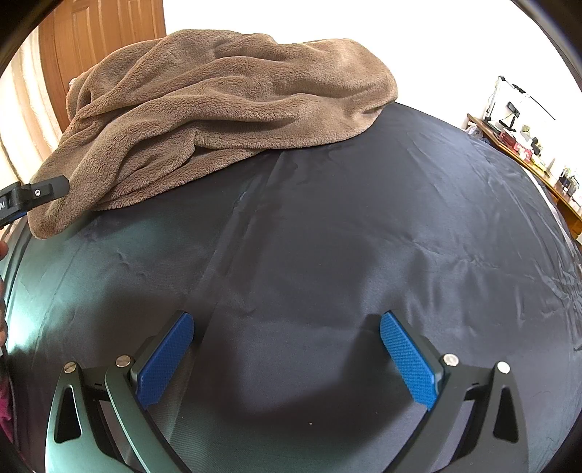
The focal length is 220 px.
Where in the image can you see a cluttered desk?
[527, 156]

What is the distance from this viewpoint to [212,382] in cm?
9.9

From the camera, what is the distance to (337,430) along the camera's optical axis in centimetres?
8.5

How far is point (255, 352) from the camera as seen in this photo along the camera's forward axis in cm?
11.0

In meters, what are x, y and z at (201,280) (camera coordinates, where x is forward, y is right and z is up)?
(0.130, -0.053, -0.019)

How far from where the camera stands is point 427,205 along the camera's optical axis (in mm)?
169

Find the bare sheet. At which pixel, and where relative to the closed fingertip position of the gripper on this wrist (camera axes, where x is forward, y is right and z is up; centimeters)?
(363, 218), offset (2.9, 5.5, 6.0)

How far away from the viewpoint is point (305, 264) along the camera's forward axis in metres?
0.138

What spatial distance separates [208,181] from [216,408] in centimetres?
16.8

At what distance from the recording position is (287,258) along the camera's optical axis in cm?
14.0

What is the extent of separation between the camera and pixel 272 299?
0.414 ft

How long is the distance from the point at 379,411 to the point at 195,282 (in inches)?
5.18

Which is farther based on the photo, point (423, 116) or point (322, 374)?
point (423, 116)

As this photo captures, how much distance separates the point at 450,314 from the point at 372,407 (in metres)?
0.081

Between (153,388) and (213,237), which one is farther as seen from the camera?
(213,237)

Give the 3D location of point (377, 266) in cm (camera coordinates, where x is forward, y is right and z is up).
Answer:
(13.7, 5.9, -1.0)

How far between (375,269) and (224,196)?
0.404 feet

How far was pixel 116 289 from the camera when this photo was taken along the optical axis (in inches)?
4.80

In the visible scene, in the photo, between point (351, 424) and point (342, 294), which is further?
point (342, 294)
